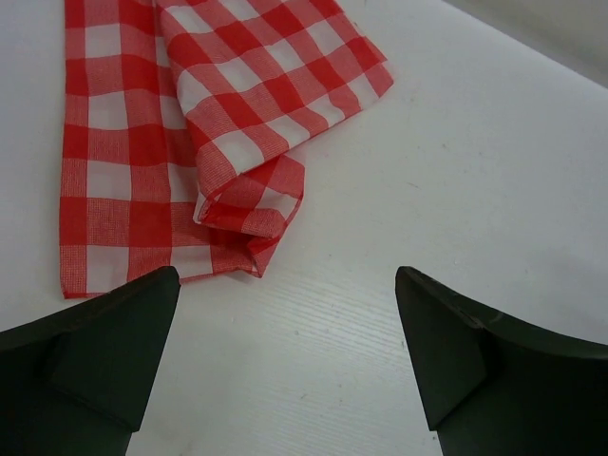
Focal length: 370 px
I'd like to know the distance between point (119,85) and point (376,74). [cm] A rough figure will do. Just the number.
24

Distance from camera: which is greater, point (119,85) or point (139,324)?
point (119,85)

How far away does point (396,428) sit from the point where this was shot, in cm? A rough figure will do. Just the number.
27

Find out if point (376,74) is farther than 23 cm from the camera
Yes

